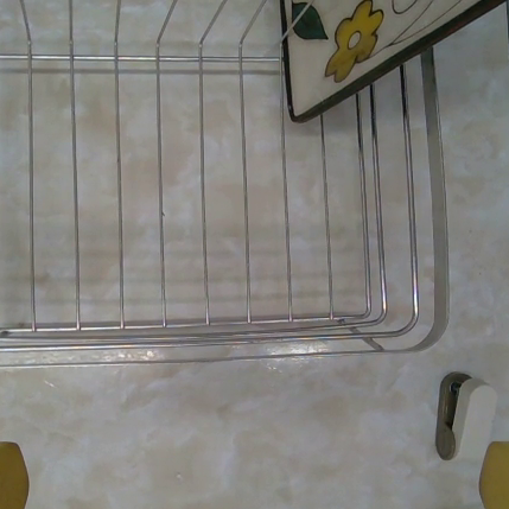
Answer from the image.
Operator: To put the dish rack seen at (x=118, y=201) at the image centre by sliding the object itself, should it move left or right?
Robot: Right
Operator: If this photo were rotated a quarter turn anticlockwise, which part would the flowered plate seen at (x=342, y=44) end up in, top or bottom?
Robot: Top
